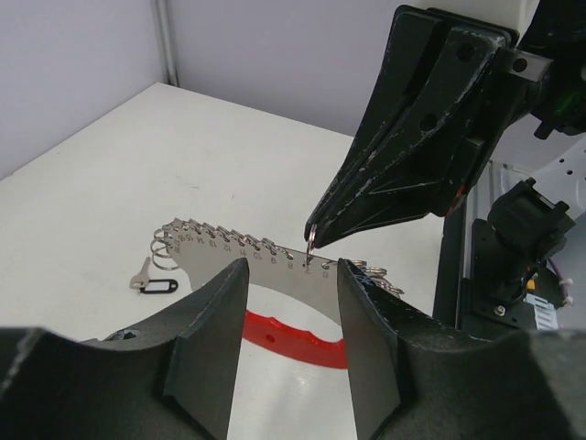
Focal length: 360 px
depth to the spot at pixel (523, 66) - 16.3 cm
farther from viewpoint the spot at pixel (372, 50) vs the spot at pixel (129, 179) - the spot at pixel (372, 50)
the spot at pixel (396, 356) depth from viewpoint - 6.4 cm
